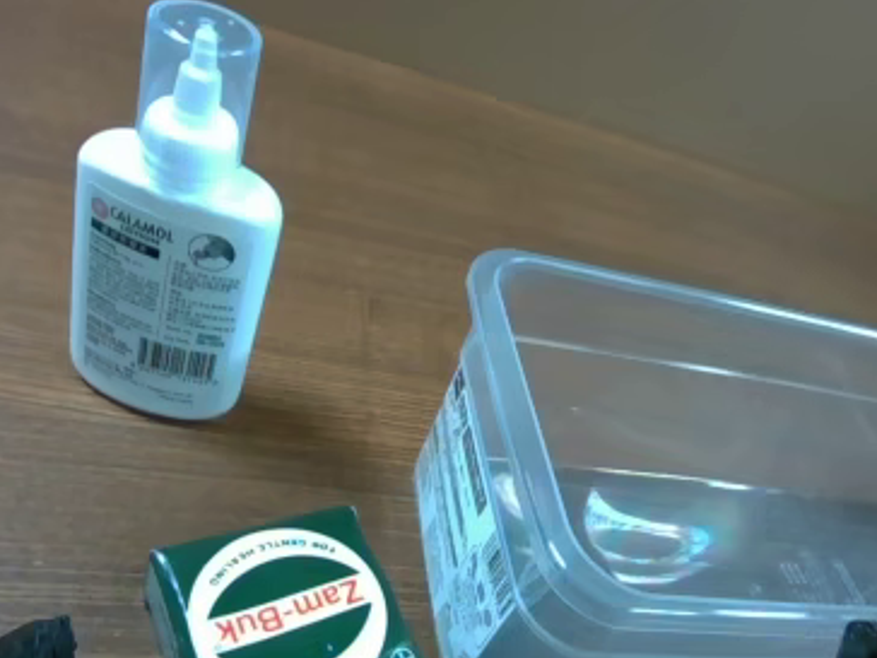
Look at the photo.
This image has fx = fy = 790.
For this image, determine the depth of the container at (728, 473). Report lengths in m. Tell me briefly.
Looking through the camera, the container at (728, 473) is about 0.361 metres away.
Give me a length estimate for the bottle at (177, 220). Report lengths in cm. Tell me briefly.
The overall length of the bottle at (177, 220) works out to 13.5 centimetres.
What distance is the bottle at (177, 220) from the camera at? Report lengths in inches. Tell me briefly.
The bottle at (177, 220) has a depth from the camera of 8.9 inches.
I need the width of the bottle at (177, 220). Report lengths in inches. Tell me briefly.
The width across the bottle at (177, 220) works out to 2.4 inches.
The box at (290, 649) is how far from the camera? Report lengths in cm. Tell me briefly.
Seen from the camera, the box at (290, 649) lies at a depth of 21.2 centimetres.
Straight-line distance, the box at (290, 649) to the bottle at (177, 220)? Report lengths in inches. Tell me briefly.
The real-world distance between the box at (290, 649) and the bottle at (177, 220) is approximately 4.9 inches.
